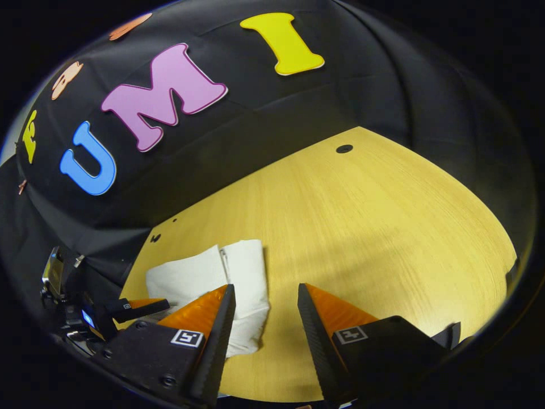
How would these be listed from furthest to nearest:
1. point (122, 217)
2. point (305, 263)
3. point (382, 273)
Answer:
1. point (122, 217)
2. point (305, 263)
3. point (382, 273)

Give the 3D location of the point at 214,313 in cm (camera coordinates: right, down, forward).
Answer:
(-3.6, 8.0, 9.2)

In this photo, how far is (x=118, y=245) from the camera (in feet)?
2.110

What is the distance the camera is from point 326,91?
394 mm

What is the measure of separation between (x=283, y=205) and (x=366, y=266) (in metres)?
0.258

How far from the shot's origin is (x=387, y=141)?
16.93 inches

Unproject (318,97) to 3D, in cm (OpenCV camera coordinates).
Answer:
(13.2, -33.4, 41.1)

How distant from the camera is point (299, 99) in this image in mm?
409

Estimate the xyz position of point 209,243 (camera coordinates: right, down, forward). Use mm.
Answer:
(-164, 118, 445)

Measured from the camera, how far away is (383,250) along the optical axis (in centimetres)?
22.2

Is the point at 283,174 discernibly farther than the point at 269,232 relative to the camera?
Yes

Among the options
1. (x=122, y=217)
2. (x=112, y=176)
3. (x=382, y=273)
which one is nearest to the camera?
(x=382, y=273)

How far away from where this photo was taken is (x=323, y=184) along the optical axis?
0.422m

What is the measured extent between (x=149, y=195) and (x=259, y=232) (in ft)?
1.597

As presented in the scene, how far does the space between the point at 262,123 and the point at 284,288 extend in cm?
45.4

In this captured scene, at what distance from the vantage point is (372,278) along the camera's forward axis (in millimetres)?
198

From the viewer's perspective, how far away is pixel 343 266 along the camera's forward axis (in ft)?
0.779

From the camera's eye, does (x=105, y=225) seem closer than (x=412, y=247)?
No

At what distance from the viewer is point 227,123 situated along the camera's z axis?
1.432 ft

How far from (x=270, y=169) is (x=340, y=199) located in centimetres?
33.1

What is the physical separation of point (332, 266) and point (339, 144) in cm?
46.0

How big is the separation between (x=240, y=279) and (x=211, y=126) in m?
0.431

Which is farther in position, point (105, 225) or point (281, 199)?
point (105, 225)
